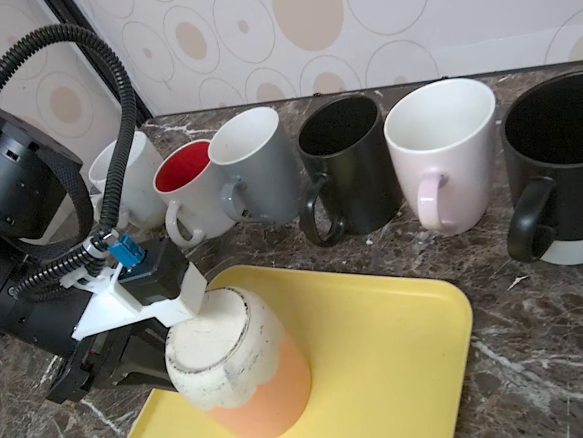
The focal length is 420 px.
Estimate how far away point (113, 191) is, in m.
0.246
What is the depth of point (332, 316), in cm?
38.2
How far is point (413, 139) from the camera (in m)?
0.359
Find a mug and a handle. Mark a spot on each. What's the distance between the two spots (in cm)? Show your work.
Mug: at (582, 125), depth ≈ 30.5 cm
Handle: at (531, 236), depth ≈ 26.5 cm
Gap across the image ≈ 9.9 cm
Depth gap = 30.5 - 26.5 = 4.0 cm
Distance = sqrt(gap across the image^2 + depth gap^2) = sqrt(9.9^2 + 4.0^2) = 10.7 cm
